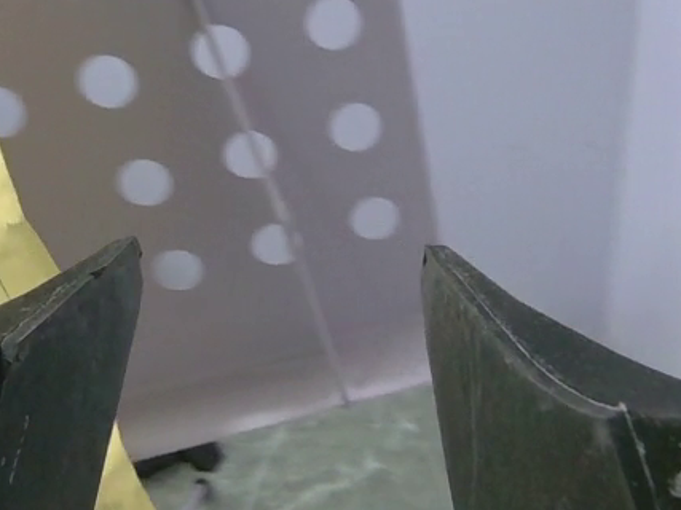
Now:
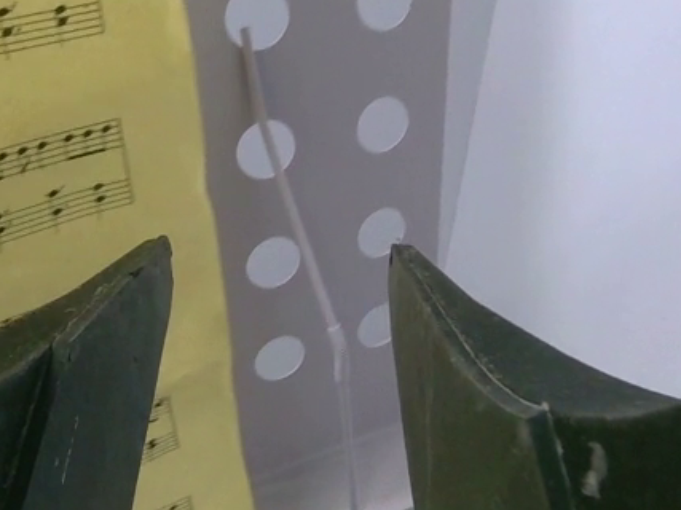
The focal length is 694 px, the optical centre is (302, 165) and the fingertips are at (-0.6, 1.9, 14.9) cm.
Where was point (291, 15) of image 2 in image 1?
out of view
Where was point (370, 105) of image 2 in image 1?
[316, 5]
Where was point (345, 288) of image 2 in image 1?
[326, 180]
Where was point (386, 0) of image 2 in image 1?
out of view
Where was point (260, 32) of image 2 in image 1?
out of view
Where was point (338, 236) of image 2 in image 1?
[308, 131]
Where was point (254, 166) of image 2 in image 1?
[210, 68]
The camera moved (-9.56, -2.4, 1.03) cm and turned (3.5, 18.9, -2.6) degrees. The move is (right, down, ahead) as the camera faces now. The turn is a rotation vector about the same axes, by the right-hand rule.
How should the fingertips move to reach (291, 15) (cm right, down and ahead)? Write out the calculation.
In image 1: out of view, so can't triangulate
Depth: about 20.2 cm
Right of the camera = (x - centre x) * depth / focal length = (291 - 302) * 20.2 / 694 = -0.3 cm
Down from the camera = (y - centre y) * depth / focal length = (15 - 165) * 20.2 / 694 = -4.4 cm
Offset = (right, down, depth) - fingertips = (-0.3, -4.4, 20.2) - (-0.6, 1.9, 14.9) = (0.3, -6.3, 5.3) cm
Is that point where the fingertips would close? no
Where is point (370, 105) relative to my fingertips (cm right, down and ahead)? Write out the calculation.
In image 1: (316, 5)
Lens distortion: small
Without the rotation = (316, 5) rotated by (-3.5, -18.9, 2.6) degrees = (88, 38)
Shift in x = 88 - 370 = -282 px
Pixels from centre = 88 - 302 = -214 px
Depth = (focal length * move right - pixels from centre * move ahead) / shift = (694 * (-9.56) - (-214) * 1.03) / (-282) = (-6634.64 - (-220.42)) / (-282) = -6414.22 / (-282) = 22.7 cm
Right of the camera = (x - centre x) * depth / focal length = (370 - 302) * 22.7 / 694 = 2.2 cm
Down from the camera = (y - centre y) * depth / focal length = (105 - 165) * 22.7 / 694 = -2.0 cm
Offset = (right, down, depth) - fingertips = (2.2, -2.0, 22.7) - (-0.6, 1.9, 14.9) = (2.8, -3.9, 7.8) cm
Is that point where the fingertips would close? no
